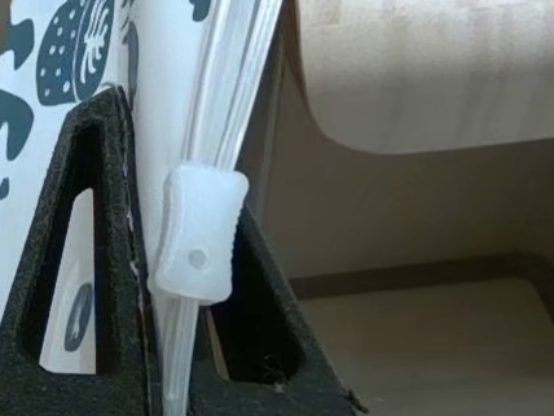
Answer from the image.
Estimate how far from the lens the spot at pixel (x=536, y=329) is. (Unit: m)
That's 1.42 metres.
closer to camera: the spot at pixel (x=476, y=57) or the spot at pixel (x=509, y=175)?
I'd say the spot at pixel (x=476, y=57).
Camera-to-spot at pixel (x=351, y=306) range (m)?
The spot at pixel (x=351, y=306) sits about 1.40 metres away.
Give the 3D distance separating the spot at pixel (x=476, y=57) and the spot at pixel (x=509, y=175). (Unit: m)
It comes to 0.99 metres.
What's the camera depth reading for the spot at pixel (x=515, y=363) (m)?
About 1.40 metres from the camera.
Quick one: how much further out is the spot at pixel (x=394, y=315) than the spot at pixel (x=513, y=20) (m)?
Approximately 1.14 metres.
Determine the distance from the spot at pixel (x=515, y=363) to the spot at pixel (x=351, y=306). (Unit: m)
It's about 0.24 metres.
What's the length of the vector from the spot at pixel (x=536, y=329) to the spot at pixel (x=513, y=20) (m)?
Best guess: 1.23 metres.
